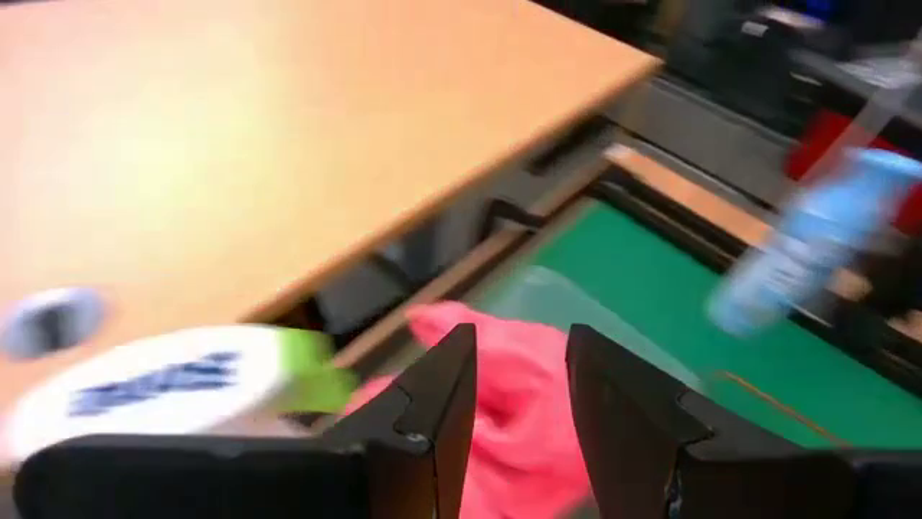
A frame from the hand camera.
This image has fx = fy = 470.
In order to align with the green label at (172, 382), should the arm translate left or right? left
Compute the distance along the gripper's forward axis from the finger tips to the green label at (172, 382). about 2.6 centimetres
